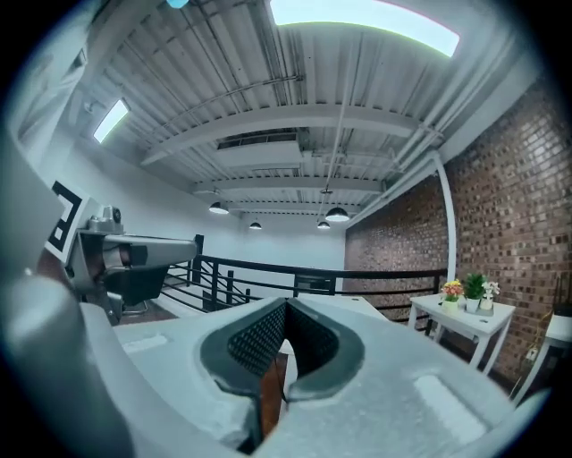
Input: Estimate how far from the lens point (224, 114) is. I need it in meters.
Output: About 1.516m
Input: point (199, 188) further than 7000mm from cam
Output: No
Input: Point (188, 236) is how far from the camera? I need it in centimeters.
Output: About 390.7cm
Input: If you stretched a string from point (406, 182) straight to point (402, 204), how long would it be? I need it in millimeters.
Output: About 459mm
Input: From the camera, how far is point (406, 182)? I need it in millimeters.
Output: About 2028mm
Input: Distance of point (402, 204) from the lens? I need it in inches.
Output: About 88.2in
